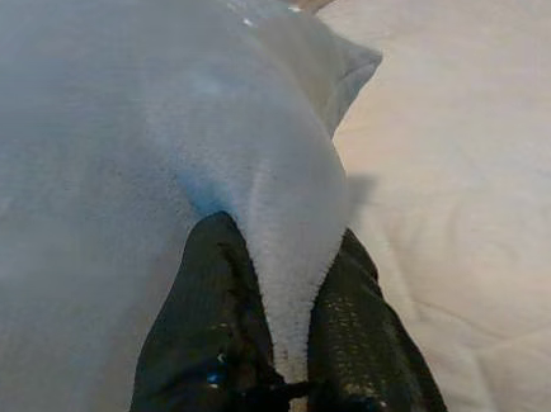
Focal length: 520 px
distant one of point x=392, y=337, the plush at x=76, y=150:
the plush at x=76, y=150
